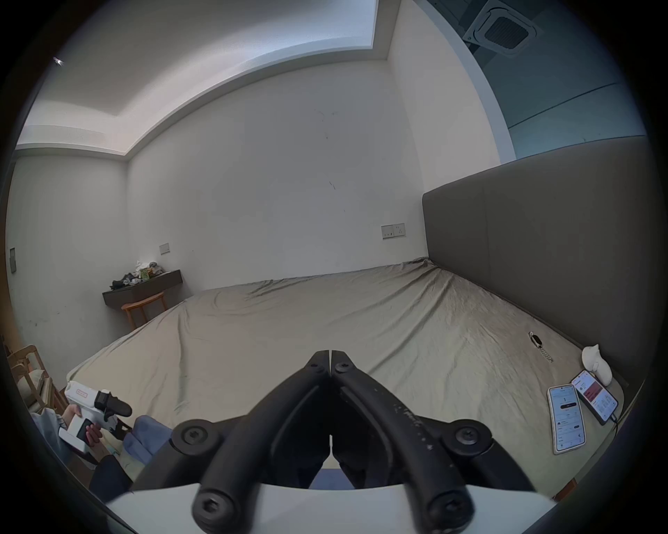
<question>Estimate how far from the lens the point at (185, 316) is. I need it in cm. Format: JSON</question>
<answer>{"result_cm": 97.2}</answer>
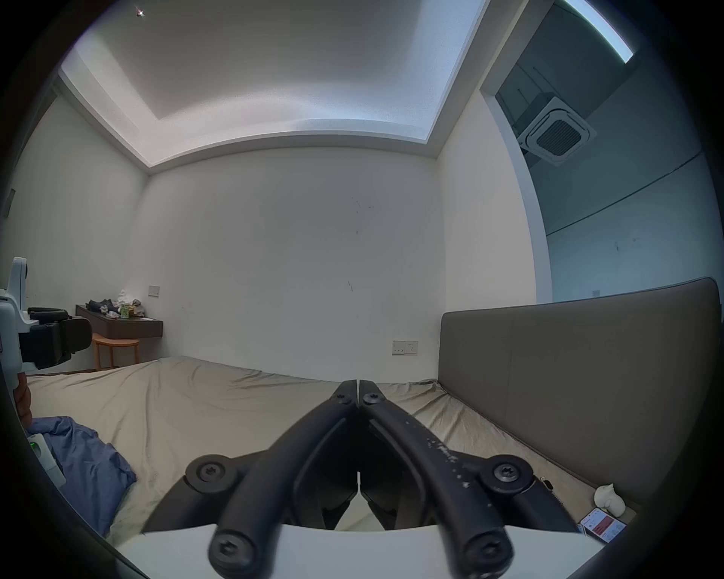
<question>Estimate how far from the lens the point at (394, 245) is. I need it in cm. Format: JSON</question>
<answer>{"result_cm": 150.8}</answer>
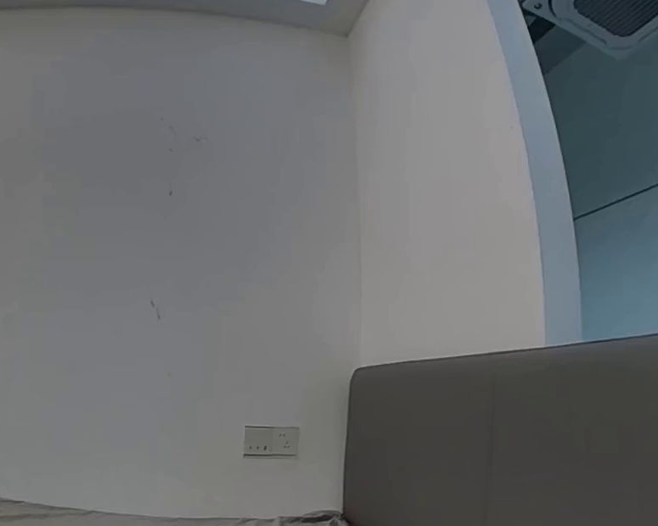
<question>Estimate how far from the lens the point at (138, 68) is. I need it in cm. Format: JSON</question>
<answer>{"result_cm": 161.7}</answer>
